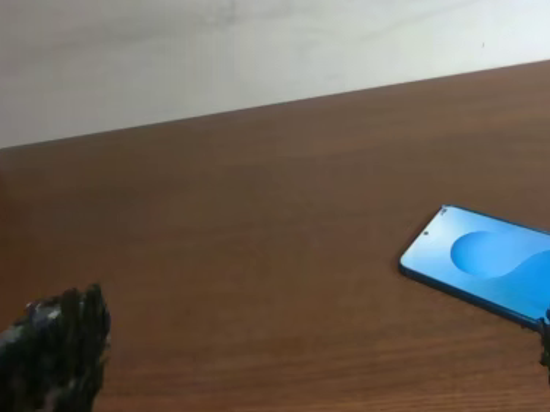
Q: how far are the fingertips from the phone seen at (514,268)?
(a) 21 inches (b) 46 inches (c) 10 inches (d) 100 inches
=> c
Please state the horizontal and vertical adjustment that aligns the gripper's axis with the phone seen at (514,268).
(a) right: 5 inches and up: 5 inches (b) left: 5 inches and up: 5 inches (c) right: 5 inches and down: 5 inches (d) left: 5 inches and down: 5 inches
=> c
